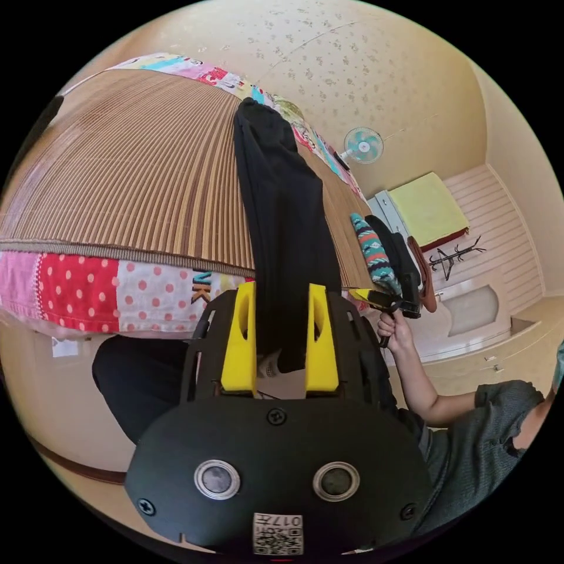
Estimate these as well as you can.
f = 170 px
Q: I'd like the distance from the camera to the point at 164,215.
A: ~8 inches.
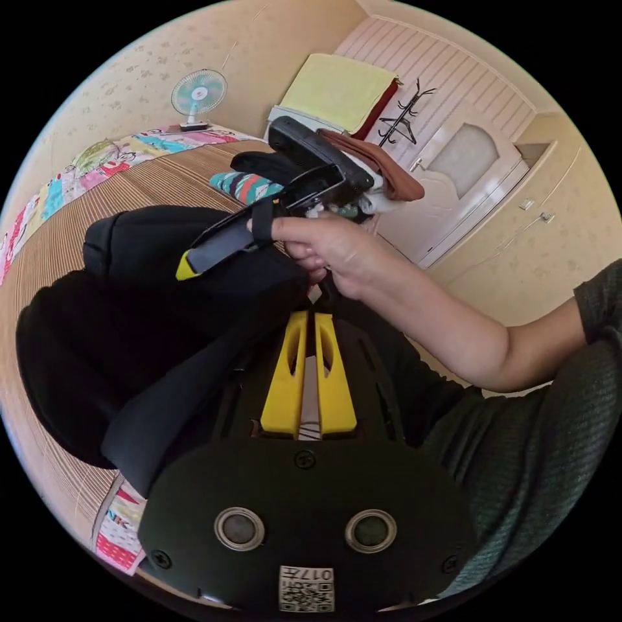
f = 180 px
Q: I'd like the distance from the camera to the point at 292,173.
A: ~17 inches.
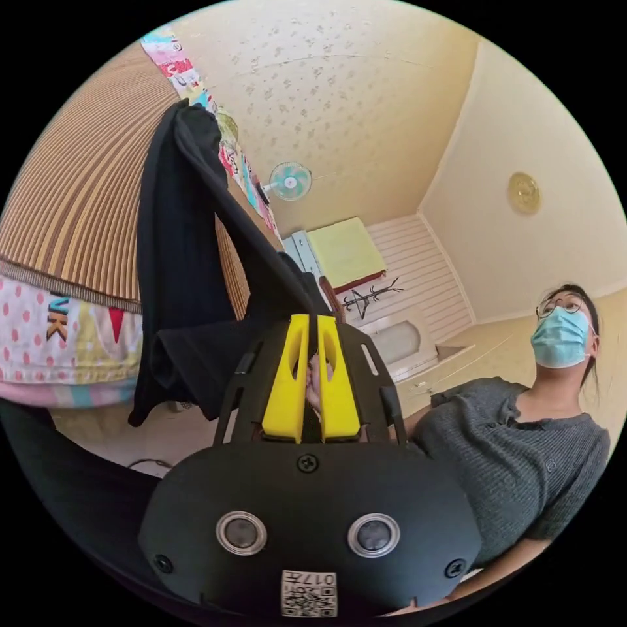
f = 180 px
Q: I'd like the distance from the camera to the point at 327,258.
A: ~108 inches.
